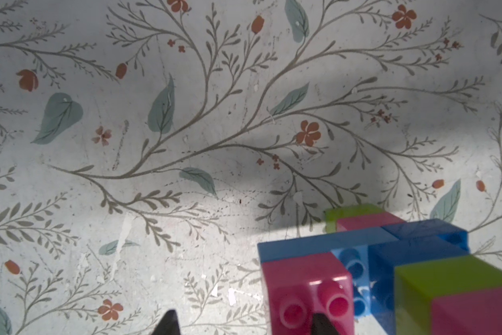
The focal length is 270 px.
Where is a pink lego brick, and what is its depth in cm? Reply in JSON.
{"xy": [308, 283], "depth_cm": 9.8}
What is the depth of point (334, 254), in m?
0.12
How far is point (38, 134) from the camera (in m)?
0.16
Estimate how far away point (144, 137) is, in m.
0.16
